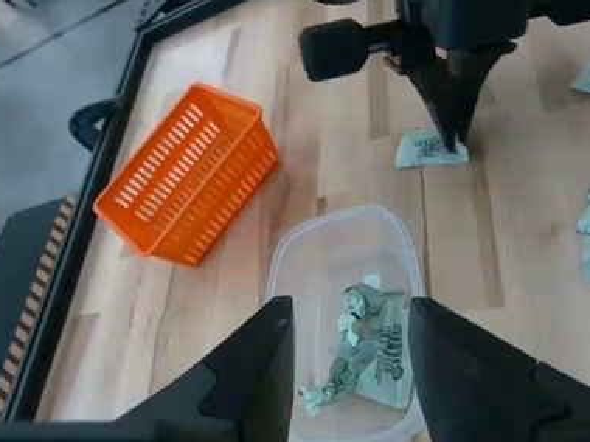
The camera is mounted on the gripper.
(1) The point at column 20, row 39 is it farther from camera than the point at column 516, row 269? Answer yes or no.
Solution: yes
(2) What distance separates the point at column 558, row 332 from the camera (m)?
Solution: 0.267
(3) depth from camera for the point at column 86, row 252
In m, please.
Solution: 0.528
